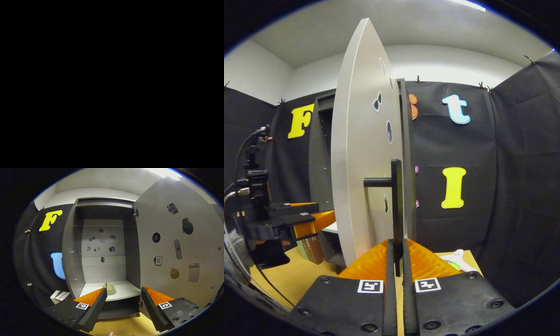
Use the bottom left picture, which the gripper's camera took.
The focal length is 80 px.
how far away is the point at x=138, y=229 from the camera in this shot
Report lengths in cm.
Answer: Roughly 34.8 cm.
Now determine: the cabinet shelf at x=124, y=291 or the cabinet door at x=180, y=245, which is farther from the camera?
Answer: The cabinet shelf is more distant.
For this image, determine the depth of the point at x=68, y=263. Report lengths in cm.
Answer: The point at x=68, y=263 sits about 30.4 cm away.
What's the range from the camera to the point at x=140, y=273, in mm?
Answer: 364 mm, roughly.
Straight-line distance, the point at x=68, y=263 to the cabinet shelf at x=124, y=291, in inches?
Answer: roughly 13.4 in
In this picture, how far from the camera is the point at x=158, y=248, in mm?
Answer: It's roughly 220 mm from the lens.
